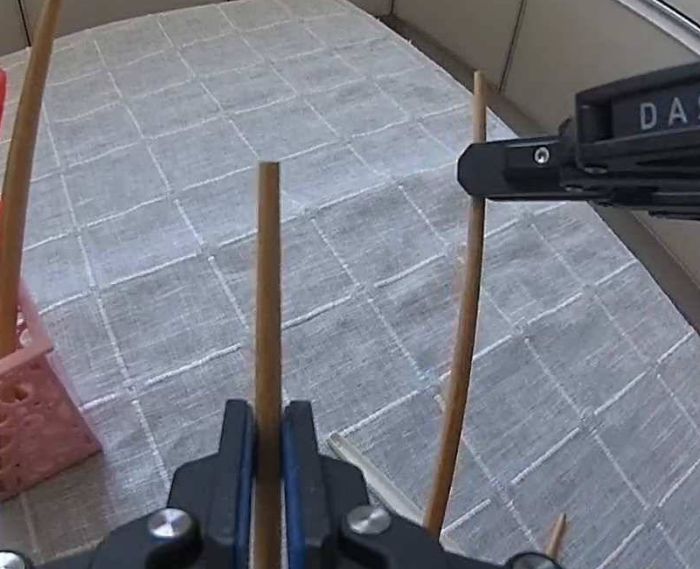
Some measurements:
Input: Estimate how far from the lens the spot at (503, 377) is.
[a] 5 inches
[b] 12 inches
Output: [b]
Input: Estimate depth: the spot at (564, 18).
[a] 4 inches
[b] 32 inches
[c] 8 inches
[d] 16 inches
Output: [b]
Input: What's the distance to the spot at (216, 407) from the camera position?
[a] 5 inches
[b] 10 inches
Output: [b]
Input: Give the depth of the spot at (582, 275) relative to the camera.
[a] 64 inches
[b] 30 inches
[c] 14 inches
[d] 136 inches
Output: [c]
Input: Does the spot at (612, 452) lie beyond 20 inches of the camera?
[a] No
[b] Yes
Output: [a]
Input: Give the depth of the spot at (647, 352) relative to the camera.
[a] 5 inches
[b] 13 inches
[c] 20 inches
[d] 8 inches
Output: [b]
Input: Estimate the distance that separates the spot at (325, 374) and the spot at (647, 352).
[a] 15 inches
[b] 27 inches
[c] 9 inches
[d] 5 inches
Output: [c]
